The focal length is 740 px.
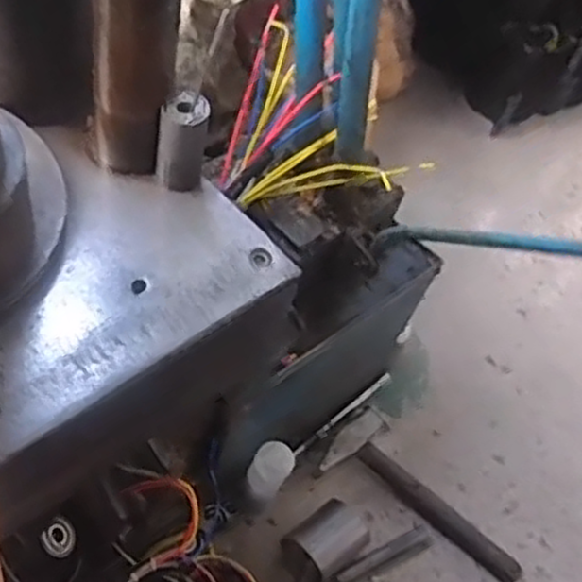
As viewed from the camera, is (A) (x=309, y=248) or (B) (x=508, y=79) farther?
(B) (x=508, y=79)

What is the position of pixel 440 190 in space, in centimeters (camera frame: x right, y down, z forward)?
(24.2, -16.1, 136.4)

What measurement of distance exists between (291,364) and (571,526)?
483 millimetres

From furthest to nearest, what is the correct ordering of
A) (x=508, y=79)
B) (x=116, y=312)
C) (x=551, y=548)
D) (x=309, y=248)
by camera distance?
(x=508, y=79)
(x=551, y=548)
(x=309, y=248)
(x=116, y=312)

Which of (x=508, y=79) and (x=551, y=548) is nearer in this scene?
(x=551, y=548)

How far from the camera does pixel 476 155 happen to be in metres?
1.44

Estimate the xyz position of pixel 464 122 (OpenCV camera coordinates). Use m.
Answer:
(0.300, -0.296, 1.486)

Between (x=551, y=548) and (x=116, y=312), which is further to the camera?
(x=551, y=548)

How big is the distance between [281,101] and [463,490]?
0.57 meters

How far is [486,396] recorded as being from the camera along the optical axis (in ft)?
3.70

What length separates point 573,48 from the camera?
4.755 feet

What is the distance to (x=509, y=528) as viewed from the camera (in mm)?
991

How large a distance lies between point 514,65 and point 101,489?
1107mm

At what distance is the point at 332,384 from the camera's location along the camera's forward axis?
0.96m

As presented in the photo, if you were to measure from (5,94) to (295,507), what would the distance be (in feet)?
2.00

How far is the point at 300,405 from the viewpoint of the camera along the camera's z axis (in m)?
0.90

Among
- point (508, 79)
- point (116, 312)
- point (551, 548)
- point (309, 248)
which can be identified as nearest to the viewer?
point (116, 312)

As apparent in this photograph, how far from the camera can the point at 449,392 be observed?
3.642 ft

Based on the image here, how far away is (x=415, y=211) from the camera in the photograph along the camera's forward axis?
53.16 inches

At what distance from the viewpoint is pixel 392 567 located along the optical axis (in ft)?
3.03

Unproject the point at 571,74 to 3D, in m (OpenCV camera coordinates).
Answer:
(0.471, -0.365, 1.473)

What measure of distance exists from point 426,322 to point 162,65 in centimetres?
69.2

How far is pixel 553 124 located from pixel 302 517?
975 mm
